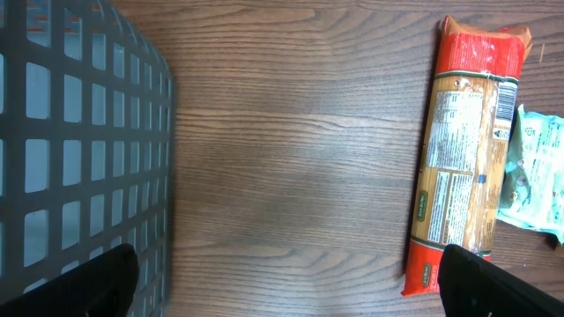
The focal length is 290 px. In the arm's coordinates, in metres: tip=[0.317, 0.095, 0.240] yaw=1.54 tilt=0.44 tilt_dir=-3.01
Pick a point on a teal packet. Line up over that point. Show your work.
Teal packet: pixel (531, 199)
Spot straight below the gripper: (297, 184)
Offset right in the image ~ 0.242 m
Offset up in the image ~ -0.008 m
Image right, in the arm's axes = (cos(yaw), sin(yaw)) = (cos(1.54), sin(1.54)) = (0.031, 1.000)
Image up, in the arm's axes = (-sin(yaw), cos(yaw)) = (-1.000, 0.031)
Move = offset right * image right + offset up * image up = 0.242 * (0.031, 1.000) + (-0.008) * (-1.000, 0.031) = (0.016, 0.242) m
New position = tip + move = (0.317, 0.095) + (0.016, 0.242) = (0.333, 0.337) m
Distance to move = sqrt(0.016**2 + 0.242**2) = 0.243 m
Lined up before the move (within 0.02 m)? 0.243 >= 0.02, so no
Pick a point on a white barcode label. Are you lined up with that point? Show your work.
White barcode label: pixel (508, 87)
Spot straight below the gripper: (297, 184)
Offset right in the image ~ 0.214 m
Offset up in the image ~ 0.106 m
Image right, in the arm's axes = (cos(yaw), sin(yaw)) = (cos(1.54), sin(1.54)) = (0.031, 1.000)
Image up, in the arm's axes = (-sin(yaw), cos(yaw)) = (-1.000, 0.031)
Move = offset right * image right + offset up * image up = 0.214 * (0.031, 1.000) + 0.106 * (-1.000, 0.031) = (-0.099, 0.217) m
New position = tip + move = (0.317, 0.095) + (-0.099, 0.217) = (0.218, 0.312) m
Distance to move = sqrt((-0.099)**2 + 0.217**2) = 0.239 m
Lined up (within 0.02 m)? 0.239 >= 0.02, so no
